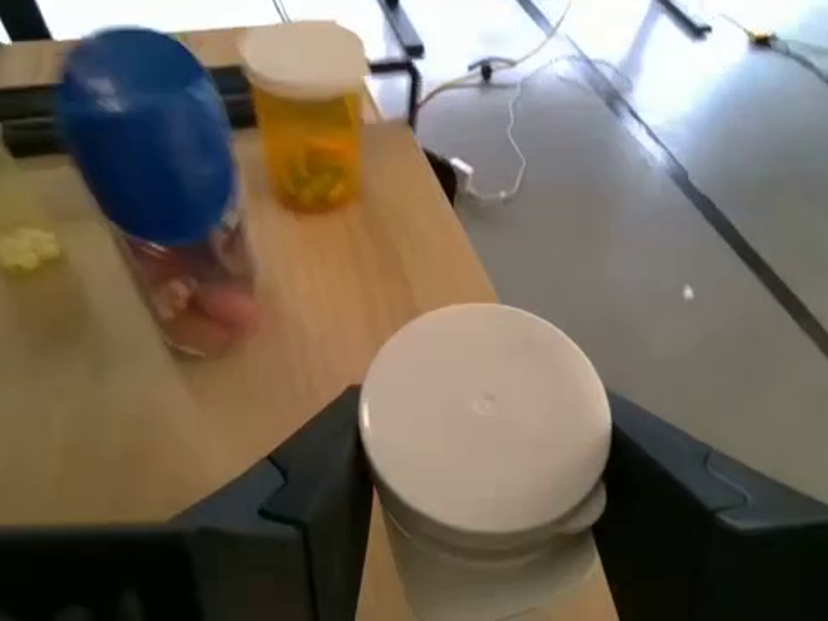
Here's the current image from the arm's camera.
sensor-to-orange bottle distance	20.5 cm
gripper opening for the white lid	3.8 cm
closer to viewer the blue-lidded jar vs the white lid	The white lid
